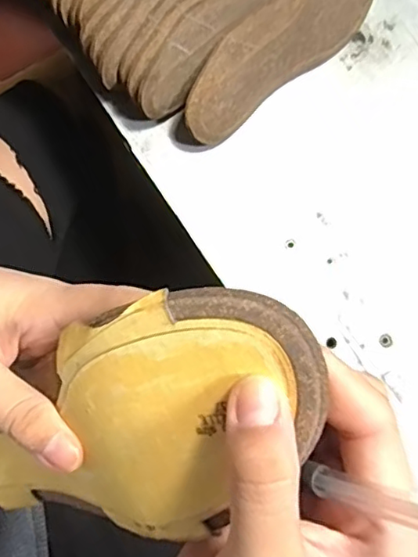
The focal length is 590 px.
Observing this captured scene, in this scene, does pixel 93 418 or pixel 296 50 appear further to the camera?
pixel 296 50

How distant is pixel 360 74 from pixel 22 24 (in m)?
0.692

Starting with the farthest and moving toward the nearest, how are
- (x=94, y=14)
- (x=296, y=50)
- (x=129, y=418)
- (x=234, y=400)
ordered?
(x=296, y=50), (x=94, y=14), (x=129, y=418), (x=234, y=400)

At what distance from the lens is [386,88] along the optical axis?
51.6 centimetres

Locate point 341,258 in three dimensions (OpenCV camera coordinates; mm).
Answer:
(108, -17, 494)

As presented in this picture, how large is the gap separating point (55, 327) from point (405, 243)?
360 millimetres

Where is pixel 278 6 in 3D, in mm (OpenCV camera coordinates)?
(55, -216, 456)

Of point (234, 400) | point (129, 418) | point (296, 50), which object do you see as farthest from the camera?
point (296, 50)

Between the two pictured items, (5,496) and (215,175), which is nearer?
(5,496)

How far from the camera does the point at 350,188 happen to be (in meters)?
0.502

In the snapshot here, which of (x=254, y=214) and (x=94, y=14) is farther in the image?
(x=254, y=214)

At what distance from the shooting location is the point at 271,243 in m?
0.492

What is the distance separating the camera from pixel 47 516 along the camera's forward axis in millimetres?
468

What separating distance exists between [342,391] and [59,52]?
90.6cm

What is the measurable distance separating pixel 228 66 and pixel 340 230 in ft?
0.531

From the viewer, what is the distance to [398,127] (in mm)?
514

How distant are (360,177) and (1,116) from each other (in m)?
0.398

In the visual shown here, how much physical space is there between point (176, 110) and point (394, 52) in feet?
0.670

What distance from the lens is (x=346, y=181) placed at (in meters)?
0.502

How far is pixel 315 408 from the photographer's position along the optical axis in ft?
0.612

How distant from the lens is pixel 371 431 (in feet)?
0.625

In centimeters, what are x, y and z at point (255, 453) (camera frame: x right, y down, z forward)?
(1.3, 4.9, 17.1)

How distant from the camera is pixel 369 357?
1.612 feet
